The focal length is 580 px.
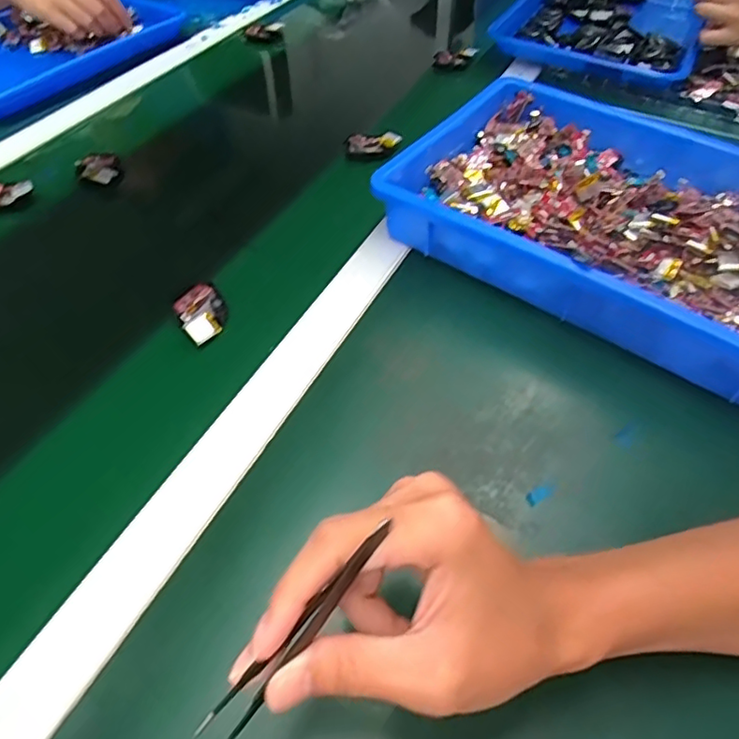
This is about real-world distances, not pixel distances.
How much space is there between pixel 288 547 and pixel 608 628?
6.97 inches

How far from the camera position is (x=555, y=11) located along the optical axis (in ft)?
2.541

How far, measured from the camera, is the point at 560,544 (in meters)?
0.357

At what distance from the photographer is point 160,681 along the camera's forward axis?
0.312 m

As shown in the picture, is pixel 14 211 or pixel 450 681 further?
pixel 14 211

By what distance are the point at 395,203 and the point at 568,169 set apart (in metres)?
0.154

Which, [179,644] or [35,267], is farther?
[35,267]

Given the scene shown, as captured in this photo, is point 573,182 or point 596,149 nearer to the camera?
point 573,182

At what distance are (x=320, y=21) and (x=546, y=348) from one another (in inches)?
41.90

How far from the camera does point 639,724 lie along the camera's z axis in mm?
308

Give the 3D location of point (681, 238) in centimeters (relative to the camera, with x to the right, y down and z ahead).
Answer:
(25.8, -10.9, 46.9)

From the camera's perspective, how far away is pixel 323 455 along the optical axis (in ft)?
1.264

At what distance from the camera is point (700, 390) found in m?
0.417

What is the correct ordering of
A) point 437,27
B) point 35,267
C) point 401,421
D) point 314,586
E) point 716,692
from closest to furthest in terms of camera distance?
point 314,586, point 716,692, point 401,421, point 35,267, point 437,27

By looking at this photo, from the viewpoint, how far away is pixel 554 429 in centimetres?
40.0

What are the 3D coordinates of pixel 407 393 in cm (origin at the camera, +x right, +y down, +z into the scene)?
(2.8, 1.5, 41.5)

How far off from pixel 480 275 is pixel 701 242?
7.08 inches

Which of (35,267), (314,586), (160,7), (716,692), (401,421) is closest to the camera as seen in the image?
(314,586)

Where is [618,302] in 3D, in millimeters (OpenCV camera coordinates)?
(174, -48, 402)

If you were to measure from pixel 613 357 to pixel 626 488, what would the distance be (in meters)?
0.104

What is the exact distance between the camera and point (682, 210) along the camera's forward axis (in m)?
0.478

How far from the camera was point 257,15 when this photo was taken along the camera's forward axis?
2.722 feet
